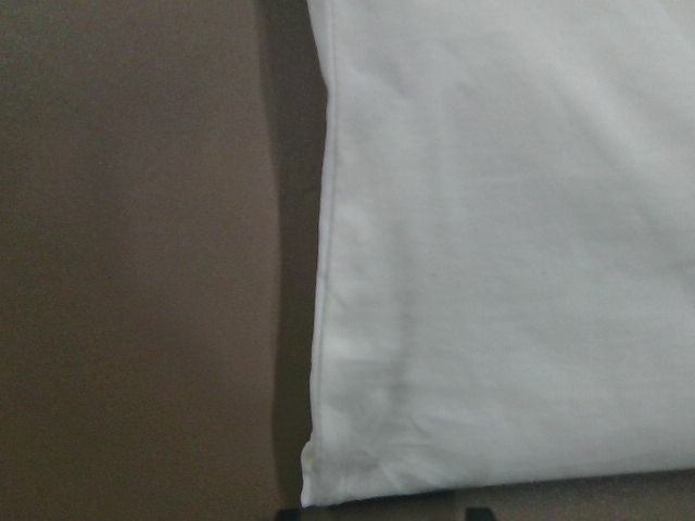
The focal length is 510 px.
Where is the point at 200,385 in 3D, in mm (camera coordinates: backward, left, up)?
(-158, 46, -38)

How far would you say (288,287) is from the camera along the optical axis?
0.162 meters

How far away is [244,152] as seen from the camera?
16.6cm

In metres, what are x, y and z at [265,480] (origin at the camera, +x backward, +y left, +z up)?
(-0.156, 0.026, -0.067)

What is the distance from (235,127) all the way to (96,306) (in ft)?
0.238

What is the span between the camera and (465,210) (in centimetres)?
16.0

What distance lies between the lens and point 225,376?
0.159 metres

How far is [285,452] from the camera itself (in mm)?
157

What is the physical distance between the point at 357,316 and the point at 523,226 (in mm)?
61

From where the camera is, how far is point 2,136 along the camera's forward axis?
0.534 feet

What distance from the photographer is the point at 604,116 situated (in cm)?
16.1

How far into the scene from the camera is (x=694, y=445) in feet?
0.520

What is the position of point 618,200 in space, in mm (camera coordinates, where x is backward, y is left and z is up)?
(-161, -86, 20)

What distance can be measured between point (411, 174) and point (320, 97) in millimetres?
41

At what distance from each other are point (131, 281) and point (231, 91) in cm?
7.0

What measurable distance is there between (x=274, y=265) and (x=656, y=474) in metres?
0.140

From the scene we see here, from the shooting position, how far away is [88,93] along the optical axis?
16.5 cm

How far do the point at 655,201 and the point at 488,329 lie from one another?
67mm
